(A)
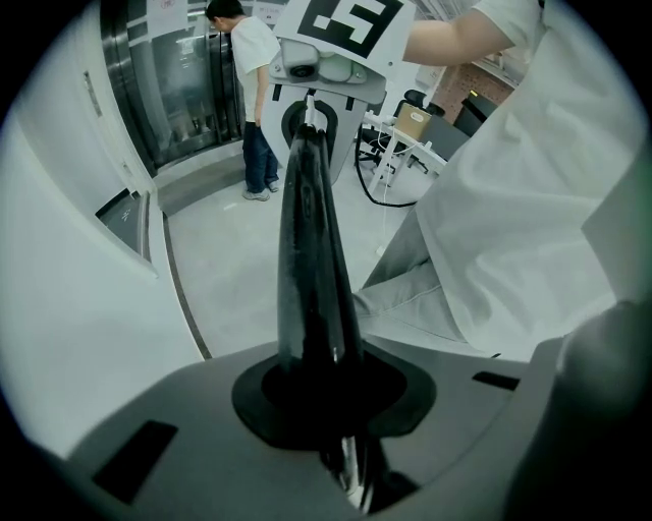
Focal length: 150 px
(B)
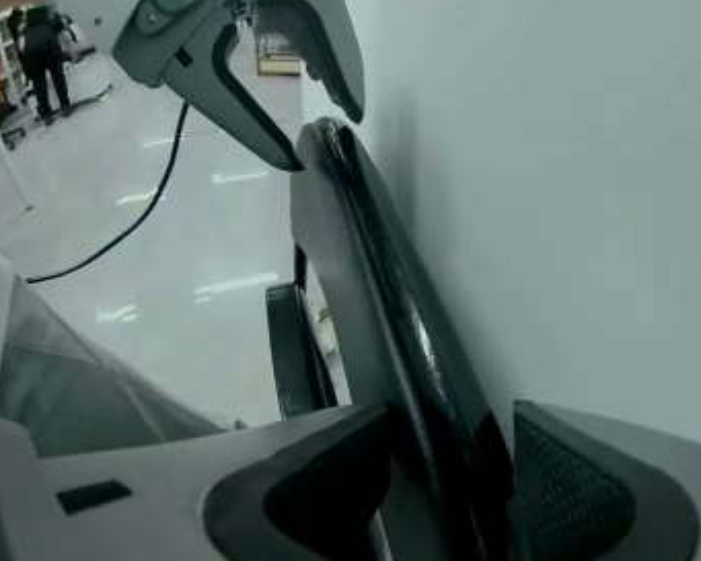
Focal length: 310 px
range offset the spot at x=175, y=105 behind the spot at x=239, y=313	136.2 centimetres
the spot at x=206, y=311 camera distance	126.0 centimetres
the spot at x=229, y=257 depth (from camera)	142.9 centimetres
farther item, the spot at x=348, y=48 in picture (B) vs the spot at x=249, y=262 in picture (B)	the spot at x=249, y=262 in picture (B)
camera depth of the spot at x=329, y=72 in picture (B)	16.5 centimetres
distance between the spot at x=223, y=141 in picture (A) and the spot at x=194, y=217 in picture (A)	86.4 centimetres
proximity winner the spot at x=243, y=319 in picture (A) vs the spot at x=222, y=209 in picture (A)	the spot at x=243, y=319 in picture (A)
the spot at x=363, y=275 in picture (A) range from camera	113.5 centimetres
